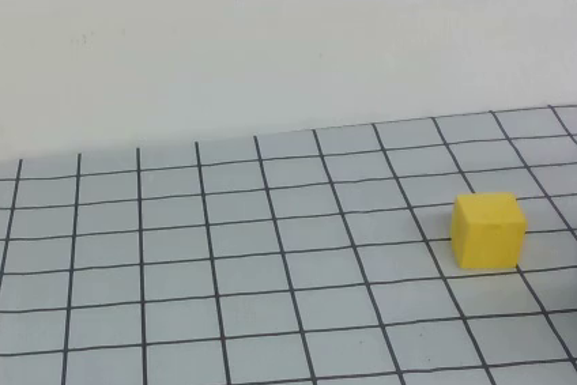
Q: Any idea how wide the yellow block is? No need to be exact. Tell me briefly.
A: The yellow block measures 47 mm across.
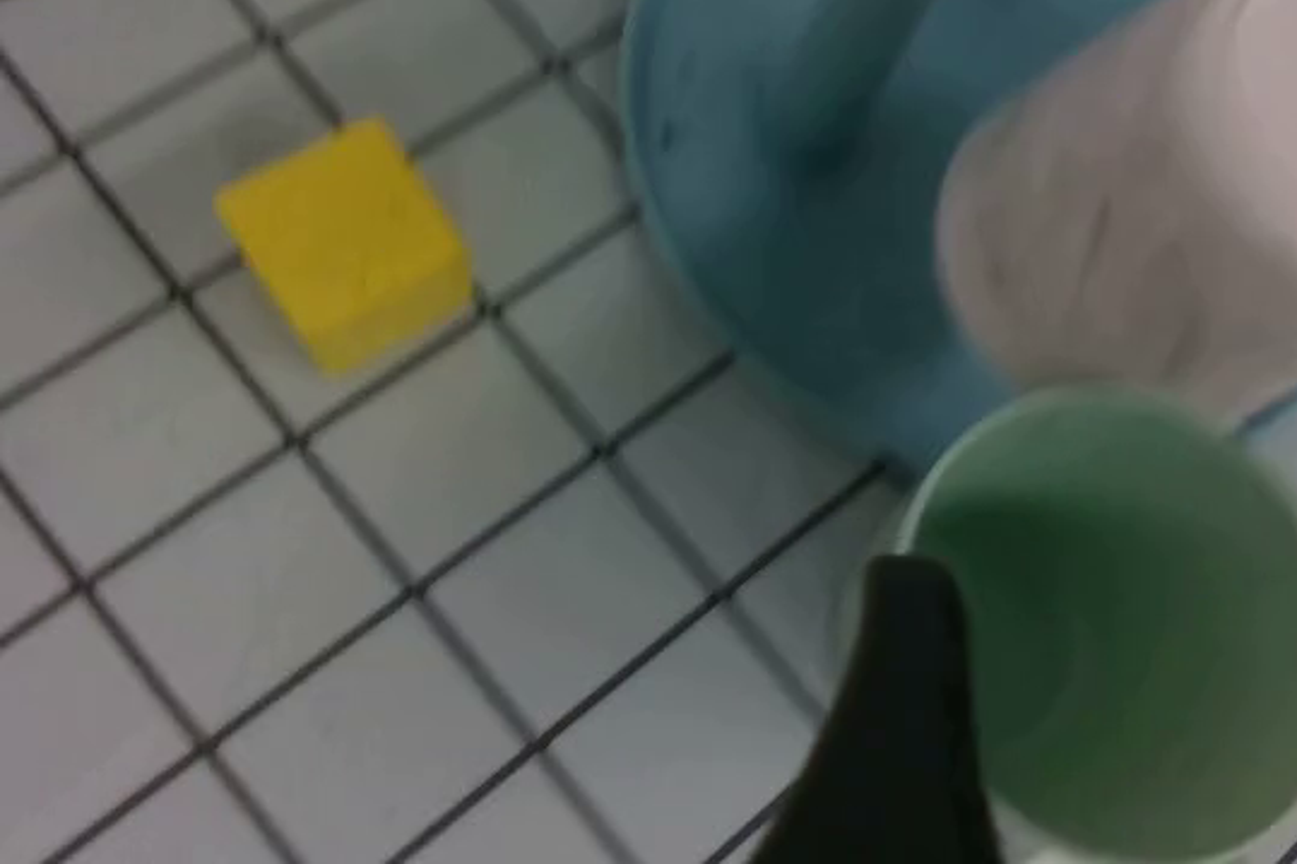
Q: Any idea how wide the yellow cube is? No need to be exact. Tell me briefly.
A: The yellow cube measures 40 mm across.
